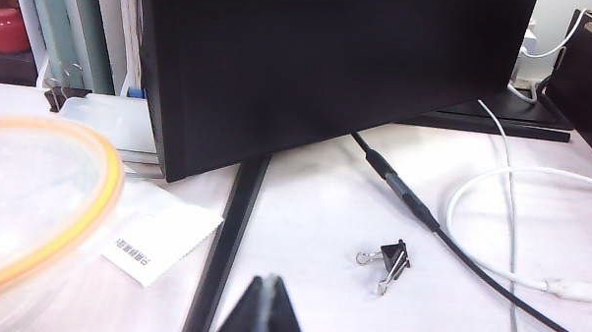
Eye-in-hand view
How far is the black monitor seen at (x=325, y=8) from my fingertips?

Roughly 23.6 centimeters.

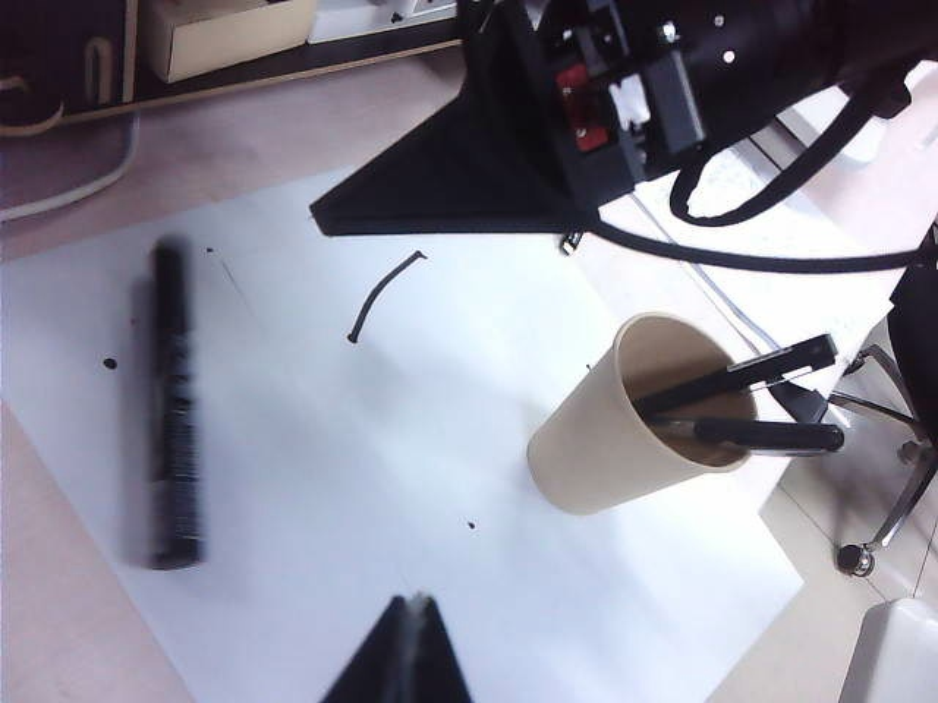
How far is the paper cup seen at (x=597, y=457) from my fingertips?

Roughly 20.4 centimeters.

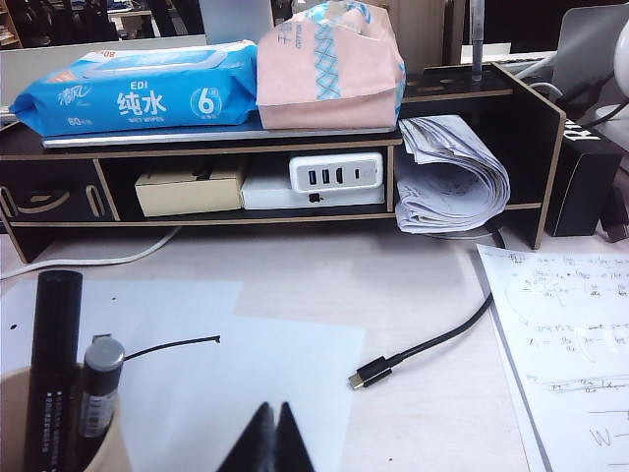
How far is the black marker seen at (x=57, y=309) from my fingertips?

Roughly 11.3 centimeters.

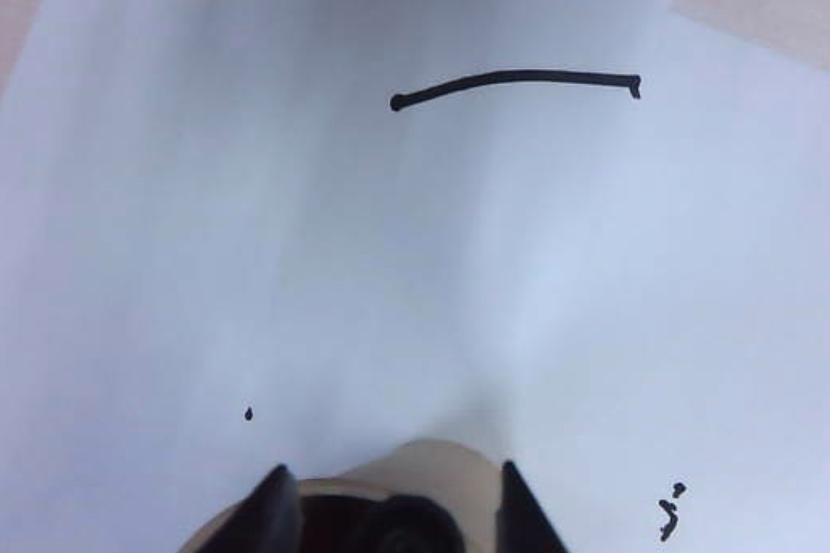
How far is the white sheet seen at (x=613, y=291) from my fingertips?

Roughly 13.5 centimeters.

